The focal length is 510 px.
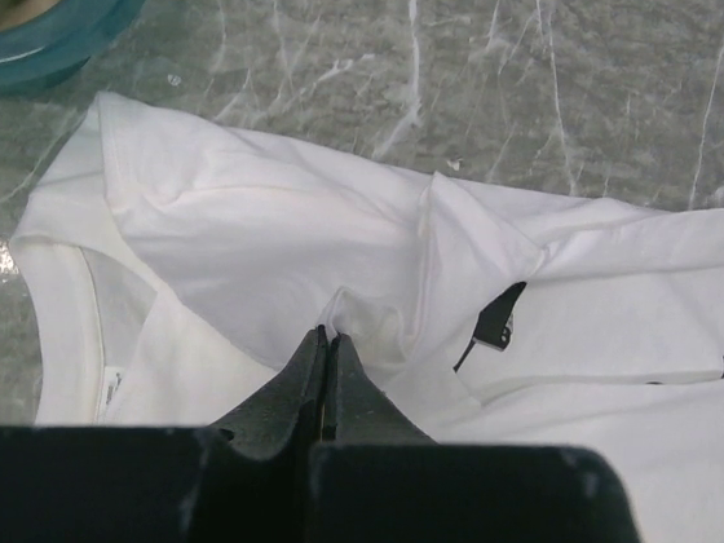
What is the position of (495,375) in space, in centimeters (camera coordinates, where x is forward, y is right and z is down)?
(32.3, 8.5, 6.7)

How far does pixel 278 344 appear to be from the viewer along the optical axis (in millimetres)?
259

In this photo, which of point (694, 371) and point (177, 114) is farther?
point (694, 371)

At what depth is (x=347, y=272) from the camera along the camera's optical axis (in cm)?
26.6

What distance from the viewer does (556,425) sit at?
33.3 cm

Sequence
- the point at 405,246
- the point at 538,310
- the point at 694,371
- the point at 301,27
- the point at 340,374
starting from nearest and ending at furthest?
the point at 340,374, the point at 405,246, the point at 301,27, the point at 538,310, the point at 694,371

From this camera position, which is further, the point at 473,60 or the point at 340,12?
the point at 473,60

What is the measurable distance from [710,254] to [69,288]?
42.8cm

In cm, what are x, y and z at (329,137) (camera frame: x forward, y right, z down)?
(30.8, -2.0, -8.1)

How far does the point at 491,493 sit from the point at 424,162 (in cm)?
30.8

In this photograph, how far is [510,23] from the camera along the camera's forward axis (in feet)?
1.177

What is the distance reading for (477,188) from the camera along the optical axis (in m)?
0.334

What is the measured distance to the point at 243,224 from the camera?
25.5 cm

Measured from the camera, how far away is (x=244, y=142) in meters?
0.268

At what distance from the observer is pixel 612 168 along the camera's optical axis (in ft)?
1.220

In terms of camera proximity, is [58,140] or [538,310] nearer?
[58,140]

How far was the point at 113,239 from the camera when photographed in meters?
0.261

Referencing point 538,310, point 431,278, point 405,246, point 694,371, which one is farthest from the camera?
point 694,371

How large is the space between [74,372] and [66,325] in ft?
0.081

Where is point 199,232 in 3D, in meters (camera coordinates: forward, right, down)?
(0.252, -0.081, -0.020)

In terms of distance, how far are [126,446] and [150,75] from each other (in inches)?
11.54

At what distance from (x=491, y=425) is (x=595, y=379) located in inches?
3.39

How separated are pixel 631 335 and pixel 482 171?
16.0 centimetres
